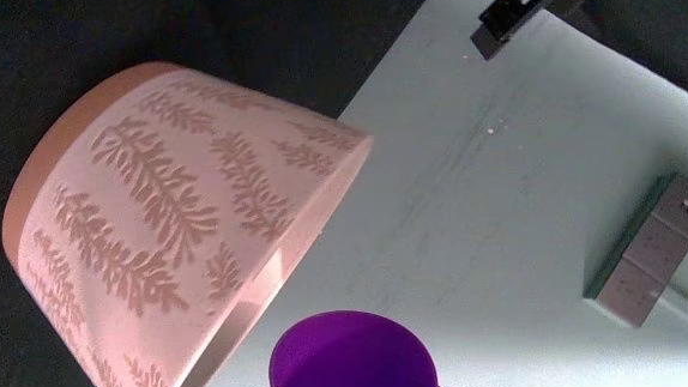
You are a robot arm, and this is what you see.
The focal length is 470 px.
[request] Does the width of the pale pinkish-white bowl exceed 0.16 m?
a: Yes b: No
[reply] b
